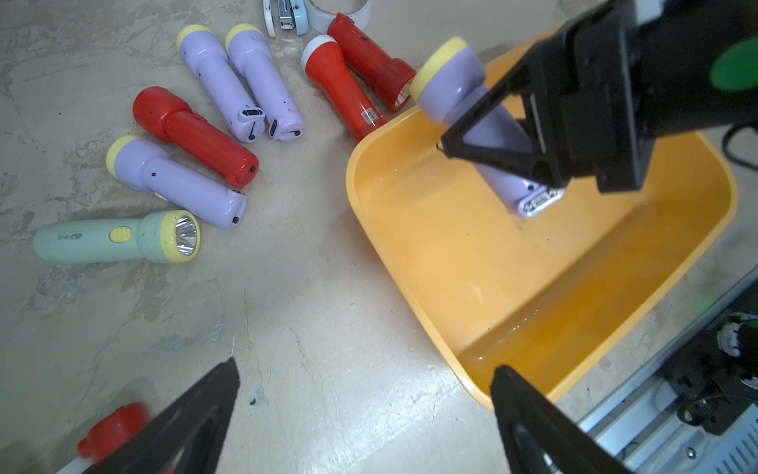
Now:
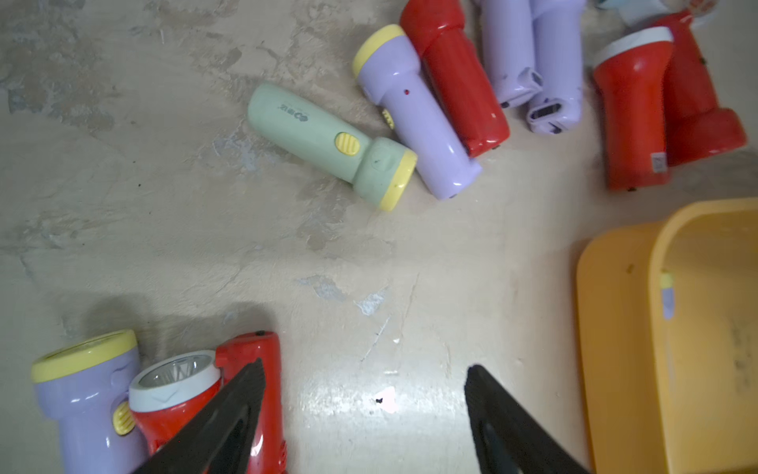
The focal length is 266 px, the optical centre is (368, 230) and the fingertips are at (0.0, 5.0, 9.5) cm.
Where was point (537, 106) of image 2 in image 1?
[269, 127]
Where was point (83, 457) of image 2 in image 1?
out of view
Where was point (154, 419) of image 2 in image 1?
out of view
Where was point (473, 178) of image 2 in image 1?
[237, 201]
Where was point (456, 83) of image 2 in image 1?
[198, 146]
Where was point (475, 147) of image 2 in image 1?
[231, 180]
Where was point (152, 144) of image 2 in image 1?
out of view
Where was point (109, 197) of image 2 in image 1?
out of view
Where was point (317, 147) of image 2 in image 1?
[100, 249]
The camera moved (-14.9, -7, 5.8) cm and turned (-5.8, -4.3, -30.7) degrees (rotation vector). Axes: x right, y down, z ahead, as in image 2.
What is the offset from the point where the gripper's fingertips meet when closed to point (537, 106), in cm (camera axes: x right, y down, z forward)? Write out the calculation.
Match in image 1: (269, 127)
Lens distortion: small
Without the rotation = (269, 127) rotated by (5.8, 4.3, 30.7) degrees = (361, 65)
Parallax in x = 361 - 537 = -176 px
Pixels from centre = 361 - 368 = -7 px
Depth = (focal length · move right - pixels from centre · move ahead) / parallax = (266 · (-14.9) - (-7) · 5.8) / (-176) = (-3963.4 - (-40.6)) / (-176) = -3922.8 / (-176) = 22.3 cm
Right of the camera ≈ 14.3 cm
Down from the camera ≈ -9.8 cm
From the fingertips = (right, down, depth) - fingertips = (14.3, -9.8, 22.3) - (0.0, 5.0, 9.5) = (14.3, -14.8, 12.8) cm
Between the fingers? no
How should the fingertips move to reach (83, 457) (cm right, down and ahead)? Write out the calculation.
Match in image 1: out of view, so can't triangulate
Estimated depth ≈ 14.9 cm
Right of the camera ≈ -16.0 cm
Down from the camera ≈ 12.0 cm
From the fingertips = (right, down, depth) - fingertips = (-16.0, 12.0, 14.9) - (0.0, 5.0, 9.5) = (-16.0, 7.0, 5.4) cm
Between the fingers? no
